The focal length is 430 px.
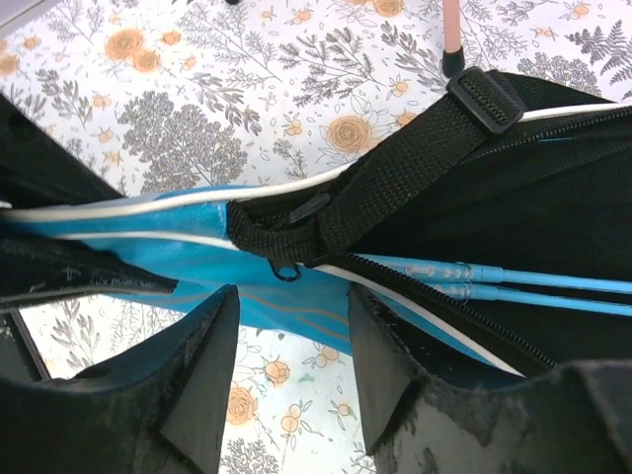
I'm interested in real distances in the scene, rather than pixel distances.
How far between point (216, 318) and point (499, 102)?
3.78 inches

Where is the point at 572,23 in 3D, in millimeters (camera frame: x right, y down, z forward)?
(248, -207, 425)

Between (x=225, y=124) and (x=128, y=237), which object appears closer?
(x=128, y=237)

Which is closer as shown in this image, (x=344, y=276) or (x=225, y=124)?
(x=344, y=276)

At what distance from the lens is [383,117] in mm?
404

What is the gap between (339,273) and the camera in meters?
0.133

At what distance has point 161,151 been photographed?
1.348ft

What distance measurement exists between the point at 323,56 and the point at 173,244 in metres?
0.357

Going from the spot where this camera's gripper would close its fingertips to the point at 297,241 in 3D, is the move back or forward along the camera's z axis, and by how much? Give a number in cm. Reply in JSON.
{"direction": "back", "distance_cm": 3.0}

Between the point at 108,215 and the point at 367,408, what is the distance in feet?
0.294

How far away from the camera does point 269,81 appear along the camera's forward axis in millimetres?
430

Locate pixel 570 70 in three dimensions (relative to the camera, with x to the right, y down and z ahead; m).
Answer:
(0.235, -0.154, 0.406)

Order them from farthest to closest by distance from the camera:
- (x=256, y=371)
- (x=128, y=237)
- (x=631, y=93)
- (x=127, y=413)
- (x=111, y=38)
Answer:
(x=111, y=38) > (x=631, y=93) > (x=256, y=371) > (x=128, y=237) > (x=127, y=413)

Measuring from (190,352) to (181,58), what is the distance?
439 millimetres

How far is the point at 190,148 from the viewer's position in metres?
0.409

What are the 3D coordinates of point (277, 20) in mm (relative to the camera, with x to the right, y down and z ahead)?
(-42, -233, 458)

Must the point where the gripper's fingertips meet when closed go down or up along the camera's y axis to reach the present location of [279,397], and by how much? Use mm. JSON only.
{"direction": "down", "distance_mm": 103}

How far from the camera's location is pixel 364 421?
117 mm

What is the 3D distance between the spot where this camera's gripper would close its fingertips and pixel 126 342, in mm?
257

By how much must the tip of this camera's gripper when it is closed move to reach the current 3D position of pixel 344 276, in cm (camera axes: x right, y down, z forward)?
(1.7, -0.7, -1.4)

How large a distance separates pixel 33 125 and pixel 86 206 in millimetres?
28

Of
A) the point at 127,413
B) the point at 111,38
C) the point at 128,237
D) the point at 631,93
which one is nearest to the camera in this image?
the point at 127,413

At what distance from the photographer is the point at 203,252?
136mm

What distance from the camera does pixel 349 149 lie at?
15.54 inches

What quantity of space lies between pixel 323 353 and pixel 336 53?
0.295 metres

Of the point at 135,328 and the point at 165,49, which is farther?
the point at 165,49

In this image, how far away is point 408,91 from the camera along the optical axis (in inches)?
16.23
